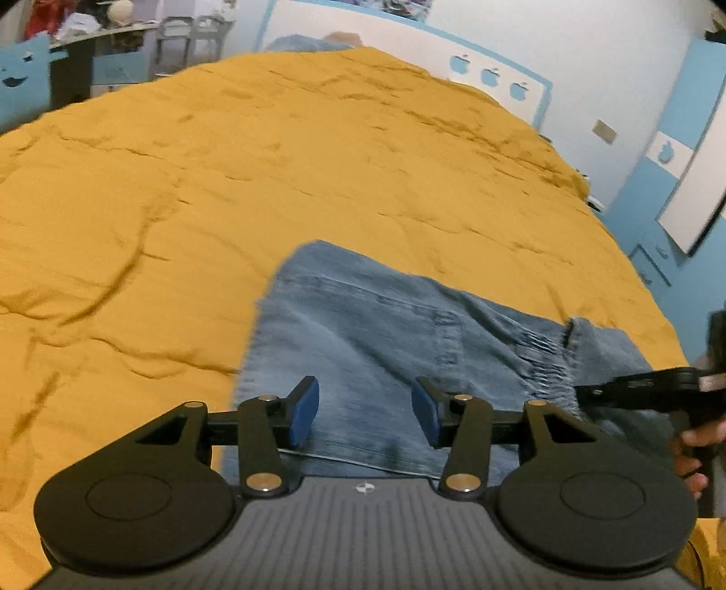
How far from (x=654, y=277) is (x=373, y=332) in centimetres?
183.9

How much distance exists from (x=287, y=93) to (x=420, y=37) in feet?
3.248

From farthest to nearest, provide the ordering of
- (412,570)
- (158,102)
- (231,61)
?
1. (231,61)
2. (158,102)
3. (412,570)

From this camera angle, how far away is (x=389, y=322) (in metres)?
0.266

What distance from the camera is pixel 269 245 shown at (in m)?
0.360

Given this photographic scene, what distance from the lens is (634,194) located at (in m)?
1.485

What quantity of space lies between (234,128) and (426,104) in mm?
771

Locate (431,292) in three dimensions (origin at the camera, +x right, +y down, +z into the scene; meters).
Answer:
(0.062, -0.010, 0.304)

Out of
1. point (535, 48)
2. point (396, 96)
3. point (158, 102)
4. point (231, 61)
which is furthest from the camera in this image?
point (535, 48)

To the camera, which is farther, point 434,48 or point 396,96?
point 434,48

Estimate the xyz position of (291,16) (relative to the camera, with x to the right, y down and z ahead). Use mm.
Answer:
(-382, -1529, 1287)

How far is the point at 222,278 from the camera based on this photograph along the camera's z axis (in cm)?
30.2

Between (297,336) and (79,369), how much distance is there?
0.180 m

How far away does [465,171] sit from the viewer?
2.467 ft

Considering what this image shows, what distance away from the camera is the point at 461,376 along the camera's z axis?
0.802 ft

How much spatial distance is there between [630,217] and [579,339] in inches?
75.22

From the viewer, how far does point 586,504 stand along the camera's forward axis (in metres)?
0.047

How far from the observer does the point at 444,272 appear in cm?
41.8

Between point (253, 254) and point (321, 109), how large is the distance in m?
0.670

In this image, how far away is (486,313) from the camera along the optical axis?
0.293m

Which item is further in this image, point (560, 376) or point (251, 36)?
point (251, 36)

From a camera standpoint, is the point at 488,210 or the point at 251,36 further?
the point at 251,36

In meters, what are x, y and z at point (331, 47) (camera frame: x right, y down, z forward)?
(-0.133, -1.064, 1.112)
